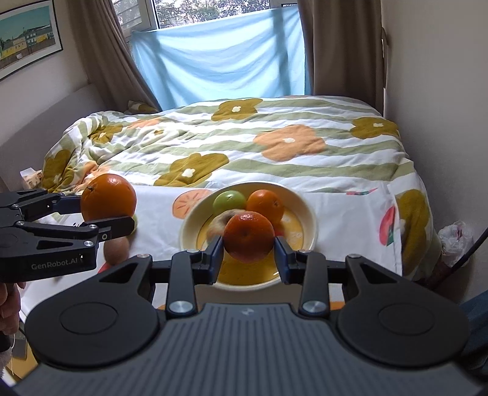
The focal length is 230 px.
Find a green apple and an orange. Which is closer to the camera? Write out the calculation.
Green apple: at (229, 199), depth ≈ 33.8 cm
Orange: at (109, 196), depth ≈ 17.3 cm
Compare the depths: 17.3 < 33.8
Answer: orange
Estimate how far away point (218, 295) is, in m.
0.277
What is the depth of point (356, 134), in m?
0.858
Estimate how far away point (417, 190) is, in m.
0.530
